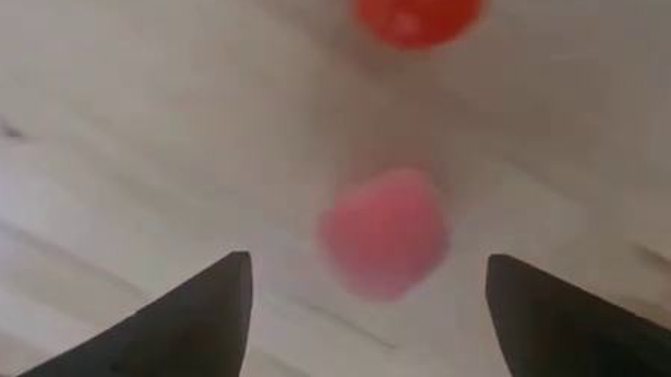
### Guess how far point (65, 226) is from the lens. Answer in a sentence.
Point (65, 226) lies at roughly 5.7 in from the camera.

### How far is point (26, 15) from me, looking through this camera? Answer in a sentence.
In this image, the depth of point (26, 15) is roughly 4.7 in.

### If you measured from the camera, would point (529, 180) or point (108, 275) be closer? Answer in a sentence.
Of point (529, 180) and point (108, 275), the lower depth value goes to point (529, 180).

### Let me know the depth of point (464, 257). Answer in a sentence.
The distance between the lens and point (464, 257) is 5.3 in.

